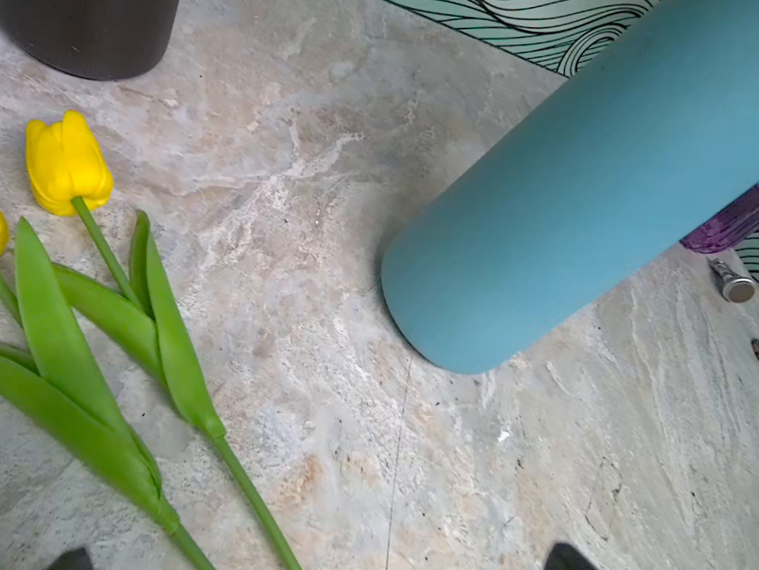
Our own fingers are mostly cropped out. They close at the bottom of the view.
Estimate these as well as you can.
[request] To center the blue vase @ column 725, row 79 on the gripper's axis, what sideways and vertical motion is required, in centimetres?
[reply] Move 14.8 centimetres to the right and 6.0 centimetres up.
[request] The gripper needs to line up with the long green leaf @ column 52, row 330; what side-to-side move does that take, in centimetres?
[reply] 10.3 centimetres to the left or so.
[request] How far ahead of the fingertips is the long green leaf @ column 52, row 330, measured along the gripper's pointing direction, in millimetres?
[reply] About 107 millimetres.
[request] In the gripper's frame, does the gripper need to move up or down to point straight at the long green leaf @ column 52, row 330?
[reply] You'd move down.
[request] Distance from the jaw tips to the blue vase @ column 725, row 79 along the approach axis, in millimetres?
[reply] Approx. 134 millimetres.
